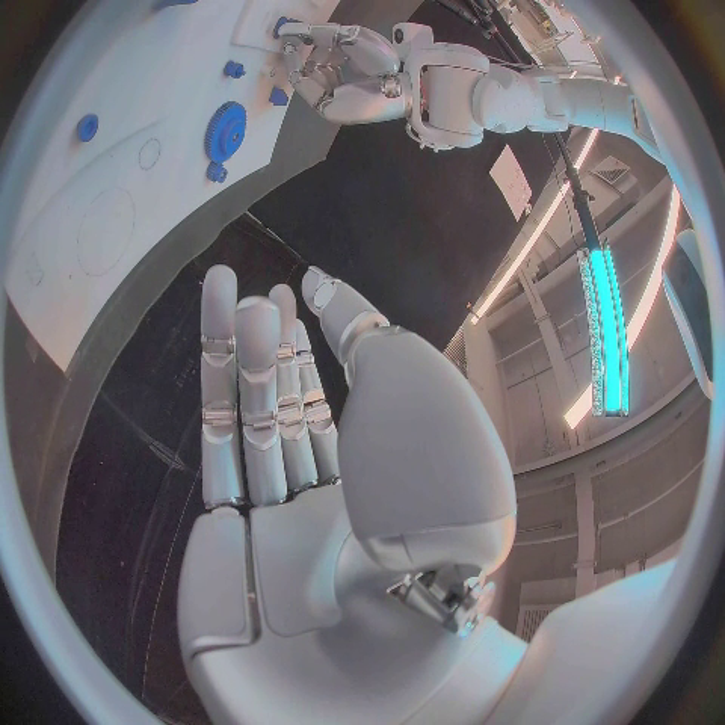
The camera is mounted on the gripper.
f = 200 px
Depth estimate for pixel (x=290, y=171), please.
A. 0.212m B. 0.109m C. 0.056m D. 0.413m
D. 0.413m

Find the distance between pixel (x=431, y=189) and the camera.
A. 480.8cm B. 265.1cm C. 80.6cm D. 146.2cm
C. 80.6cm

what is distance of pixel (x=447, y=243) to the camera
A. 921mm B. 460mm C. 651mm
A. 921mm

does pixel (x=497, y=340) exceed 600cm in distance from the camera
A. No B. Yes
A. No

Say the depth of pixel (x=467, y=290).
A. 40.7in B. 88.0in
A. 40.7in

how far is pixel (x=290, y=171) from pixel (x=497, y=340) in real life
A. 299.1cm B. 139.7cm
A. 299.1cm

